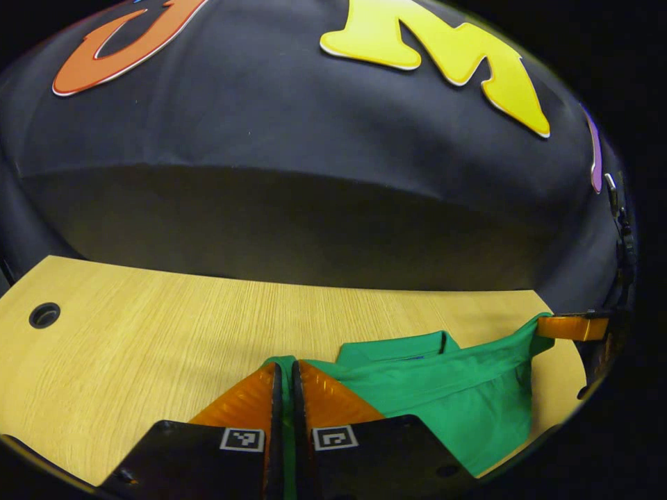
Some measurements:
A string stretched from the wooden table at (150, 334) to the surface at (355, 314) would measure 238 mm.
The wooden table at (150, 334) is at a depth of 161 mm.
Looking at the surface at (430, 333) and the surface at (294, 188), the camera sits closer to the surface at (294, 188).
The surface at (224, 278) lies at roughly 249 mm from the camera.
Of the surface at (269, 384) and the surface at (319, 160), the lower depth value goes to the surface at (269, 384).
The segment joining the surface at (319, 160) and the surface at (294, 188) has a length of 34 mm.
